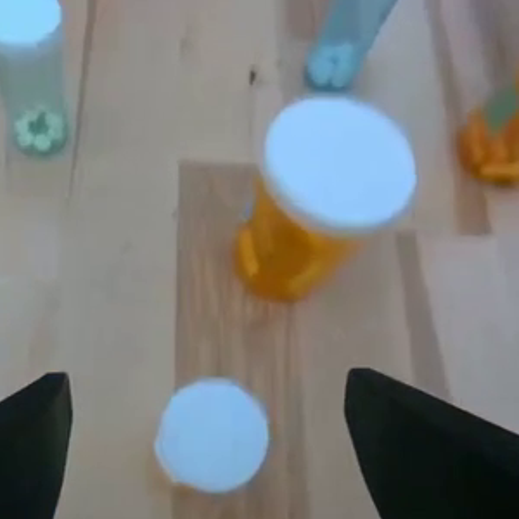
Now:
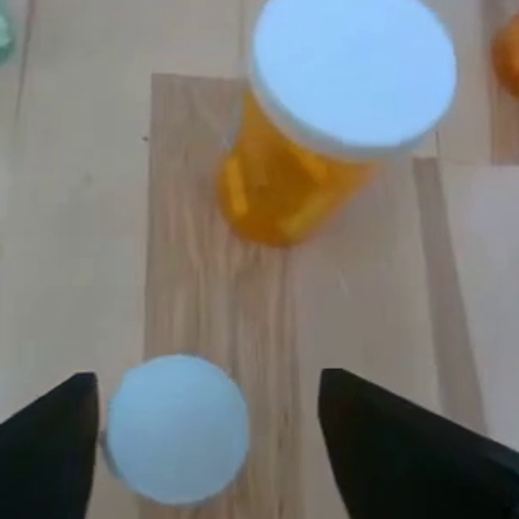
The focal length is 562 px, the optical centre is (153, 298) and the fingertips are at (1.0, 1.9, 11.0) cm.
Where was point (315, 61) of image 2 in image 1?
[310, 162]
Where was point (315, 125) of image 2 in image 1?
[311, 209]
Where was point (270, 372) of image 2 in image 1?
[279, 404]
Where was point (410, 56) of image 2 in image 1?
[380, 160]
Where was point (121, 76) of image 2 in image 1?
[155, 163]
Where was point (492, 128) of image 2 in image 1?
[457, 207]
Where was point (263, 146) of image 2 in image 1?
[270, 222]
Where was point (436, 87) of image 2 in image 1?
[399, 184]
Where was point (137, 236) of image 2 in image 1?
[168, 293]
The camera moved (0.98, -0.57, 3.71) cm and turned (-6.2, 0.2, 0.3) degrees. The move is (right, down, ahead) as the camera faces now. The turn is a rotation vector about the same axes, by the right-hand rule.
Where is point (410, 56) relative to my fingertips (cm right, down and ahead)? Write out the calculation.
In image 1: (380, 160)
Lens distortion: small
Corrected for the turn = (380, 160) rotated by (6.2, -0.2, -0.3) degrees = (384, 93)
Disparity in y = 93 - 56 = 37 px
Pixels from centre = 93 - 298 = -205 px
Depth = (focal length × move down - pixels from centre × move ahead) / disparity = (562 × (-0.57) - (-205) × 3.71) / 37 = (-320.34 - (-760.55)) / 37 = 440.21 / 37 = 11.9 cm
Right of the camera = (x - centre x) × depth / focal length = (410 - 153) × 11.9 / 562 = 5.4 cm
Down from the camera = (y - centre y) × depth / focal length = (56 - 298) × 11.9 / 562 = -5.1 cm
Offset = (right, down, depth) - fingertips = (5.4, -5.1, 11.9) - (1.0, 1.9, 11.0) = (4.4, -7.0, 0.9) cm
Would closing now pinch that exact spot? no
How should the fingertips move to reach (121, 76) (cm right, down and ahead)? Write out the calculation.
In image 1: (155, 163)
Lens distortion: small
Corrected for the turn = (155, 163) rotated by (6.2, -0.2, -0.3) degrees = (152, 97)
Disparity in x = 152 - 121 = 31 px
Pixels from centre = 152 - 153 = -1 px
Depth = (focal length × move right - pixels from centre × move ahead) / disparity = (562 × 0.98 - (-1) × 3.71) / 31 = (550.76 - (-3.71)) / 31 = 554.47 / 31 = 17.9 cm
Right of the camera = (x - centre x) × depth / focal length = (121 - 153) × 17.9 / 562 = -1.0 cm
Down from the camera = (y - centre y) × depth / focal length = (76 - 298) × 17.9 / 562 = -7.1 cm
Offset = (right, down, depth) - fingertips = (-1.0, -7.1, 17.9) - (1.0, 1.9, 11.0) = (-2.0, -9.0, 6.9) cm
Would closing now pinch that exact spot? no
